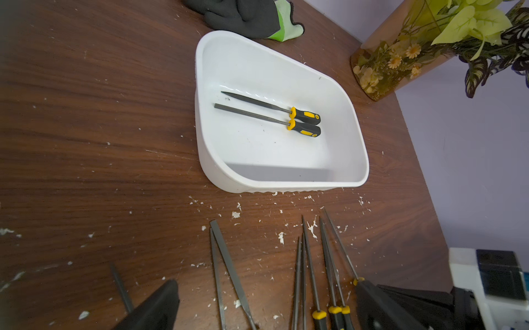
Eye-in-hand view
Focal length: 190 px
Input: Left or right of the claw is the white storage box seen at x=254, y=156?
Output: left
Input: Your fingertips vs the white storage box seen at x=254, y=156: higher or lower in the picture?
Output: lower
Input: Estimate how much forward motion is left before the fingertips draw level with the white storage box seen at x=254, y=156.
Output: 6.9 inches
